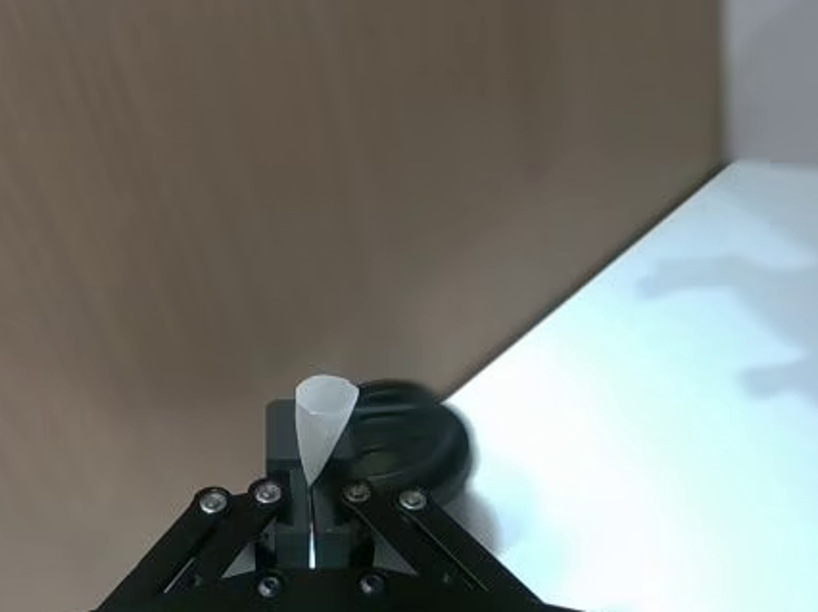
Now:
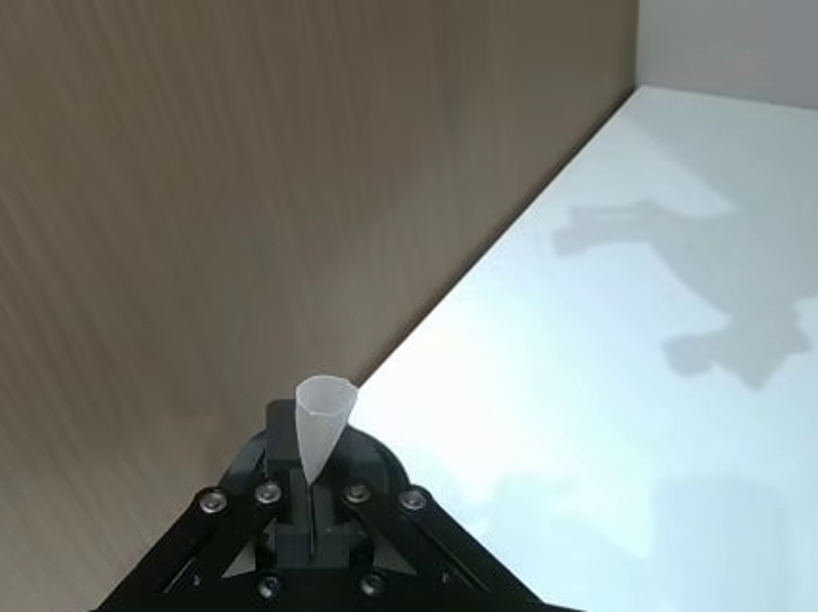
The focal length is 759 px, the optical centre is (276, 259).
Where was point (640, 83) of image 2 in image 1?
[732, 159]
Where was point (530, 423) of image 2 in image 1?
[602, 432]
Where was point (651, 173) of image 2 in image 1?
[738, 233]
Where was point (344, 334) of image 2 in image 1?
[432, 347]
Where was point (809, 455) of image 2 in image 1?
out of view
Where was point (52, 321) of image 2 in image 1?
[187, 278]
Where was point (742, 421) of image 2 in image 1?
[810, 437]
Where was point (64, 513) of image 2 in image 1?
[181, 450]
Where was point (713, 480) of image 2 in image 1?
[777, 485]
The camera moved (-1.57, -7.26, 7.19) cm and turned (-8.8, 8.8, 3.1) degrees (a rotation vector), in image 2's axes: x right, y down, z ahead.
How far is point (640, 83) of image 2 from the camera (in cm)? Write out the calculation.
Match in image 1: (732, 159)
Lens distortion: small
With the camera's turn undone = (732, 159) rotated by (8.8, -8.8, -3.1) degrees = (589, 28)
Shift in y = 28 − 83 = -55 px
Pixels from centre = 28 − 259 = -231 px
Depth = (focal length × move down − pixels from centre × move ahead) ÷ shift = (759 × (-7.26) − (-231) × 7.19) ÷ (-55) = (-5510.34 − (-1660.89)) ÷ (-55) = -3849.45 ÷ (-55) = 70.0 cm
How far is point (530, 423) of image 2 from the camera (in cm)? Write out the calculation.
Match in image 1: (602, 432)
Lens distortion: small
With the camera's turn undone = (602, 432) rotated by (8.8, -8.8, -3.1) degrees = (471, 293)
Shift in y = 293 − 423 = -130 px
Pixels from centre = 293 − 259 = 34 px
Depth = (focal length × move down − pixels from centre × move ahead) ÷ shift = (759 × (-7.26) − 34 × 7.19) ÷ (-130) = (-5510.34 − 244.46) ÷ (-130) = -5754.8 ÷ (-130) = 44.3 cm
